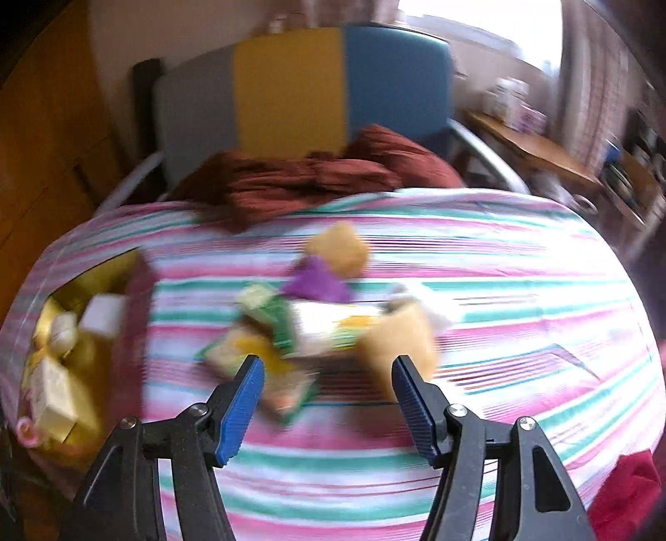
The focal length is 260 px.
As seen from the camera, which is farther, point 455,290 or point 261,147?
point 261,147

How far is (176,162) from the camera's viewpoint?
0.817 m

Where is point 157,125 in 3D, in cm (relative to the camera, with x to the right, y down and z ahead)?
(-68.4, -66.7, 70.1)

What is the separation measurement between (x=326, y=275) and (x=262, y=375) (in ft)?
0.467

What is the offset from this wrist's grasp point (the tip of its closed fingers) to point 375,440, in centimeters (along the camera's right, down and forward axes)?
(3.8, 8.4, 4.9)

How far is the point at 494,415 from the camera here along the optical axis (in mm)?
177

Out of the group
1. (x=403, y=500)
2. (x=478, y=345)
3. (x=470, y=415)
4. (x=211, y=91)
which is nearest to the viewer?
(x=470, y=415)

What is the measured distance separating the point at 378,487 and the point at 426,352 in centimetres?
11.5

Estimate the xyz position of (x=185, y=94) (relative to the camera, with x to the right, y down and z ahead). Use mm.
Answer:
(-532, -734, 631)

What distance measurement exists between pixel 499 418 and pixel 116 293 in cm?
51.5

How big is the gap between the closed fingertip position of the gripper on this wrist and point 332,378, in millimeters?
94

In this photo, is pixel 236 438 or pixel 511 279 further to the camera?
pixel 511 279

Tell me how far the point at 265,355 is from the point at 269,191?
23.8 cm

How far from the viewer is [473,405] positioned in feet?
0.613

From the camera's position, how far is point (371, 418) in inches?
7.49

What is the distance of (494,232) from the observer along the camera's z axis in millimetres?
326

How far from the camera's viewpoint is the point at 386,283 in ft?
0.916

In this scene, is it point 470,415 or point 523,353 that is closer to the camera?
point 470,415

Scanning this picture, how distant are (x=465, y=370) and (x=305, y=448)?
16.2cm

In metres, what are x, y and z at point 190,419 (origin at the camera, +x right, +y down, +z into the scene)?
(-0.045, 0.042, 0.067)

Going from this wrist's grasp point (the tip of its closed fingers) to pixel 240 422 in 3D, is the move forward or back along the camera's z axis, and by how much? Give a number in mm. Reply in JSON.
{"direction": "back", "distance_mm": 48}

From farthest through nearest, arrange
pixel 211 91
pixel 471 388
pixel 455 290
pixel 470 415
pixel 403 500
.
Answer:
pixel 211 91, pixel 455 290, pixel 471 388, pixel 403 500, pixel 470 415

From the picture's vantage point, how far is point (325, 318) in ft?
0.664

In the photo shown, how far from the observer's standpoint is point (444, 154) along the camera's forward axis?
76.7 centimetres

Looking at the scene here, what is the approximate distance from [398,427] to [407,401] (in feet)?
0.387

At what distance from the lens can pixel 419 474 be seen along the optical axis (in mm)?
155

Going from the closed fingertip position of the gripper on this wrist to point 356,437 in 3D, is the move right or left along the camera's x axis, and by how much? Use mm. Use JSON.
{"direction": "right", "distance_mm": 23}
